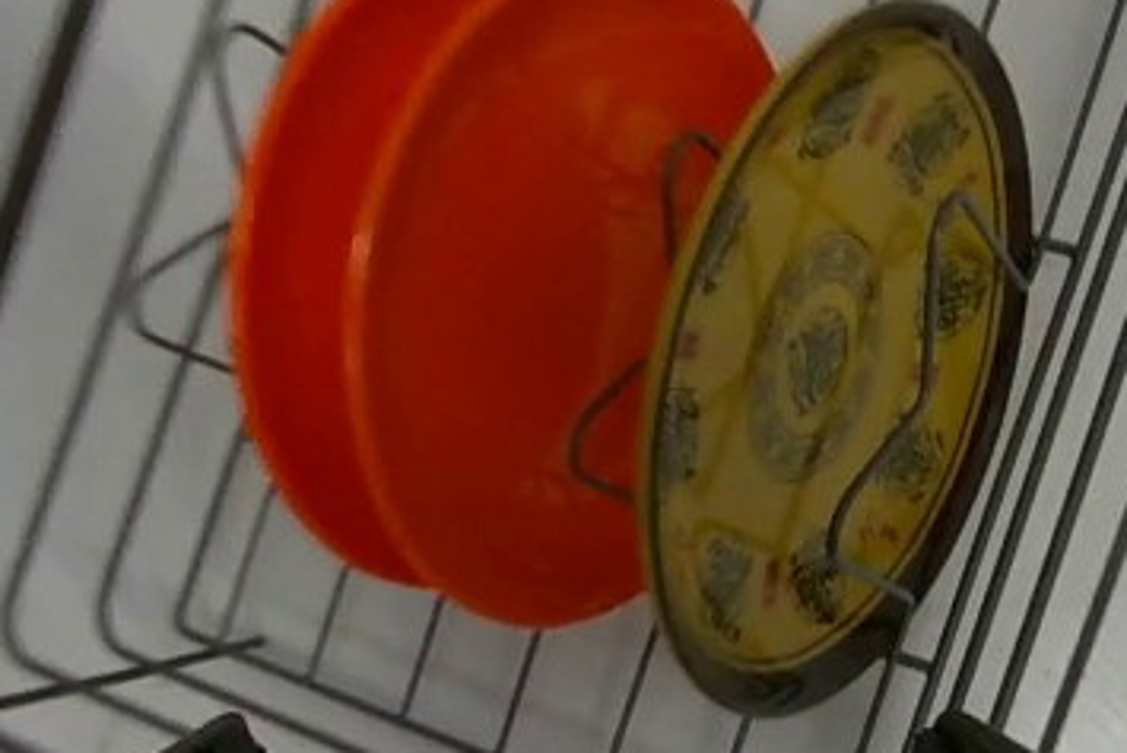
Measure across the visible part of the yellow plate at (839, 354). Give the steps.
True size ≈ 13.5 cm
Opposite edges: (714, 697), (943, 10)
Size in the image = sqrt((943 - 714)^2 + (697 - 10)^2) = 724 px
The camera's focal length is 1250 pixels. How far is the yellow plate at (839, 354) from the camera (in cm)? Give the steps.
Depth = focal length * true size / size in the image = 1250 * 13.5 / 724 = 23.3 cm
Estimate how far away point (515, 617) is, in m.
0.271
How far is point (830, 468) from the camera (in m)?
0.257
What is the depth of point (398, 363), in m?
0.235
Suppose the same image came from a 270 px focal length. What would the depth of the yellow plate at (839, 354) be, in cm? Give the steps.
Depth = focal length * true size / size in the image = 270 * 13.5 / 724 = 5.0 cm
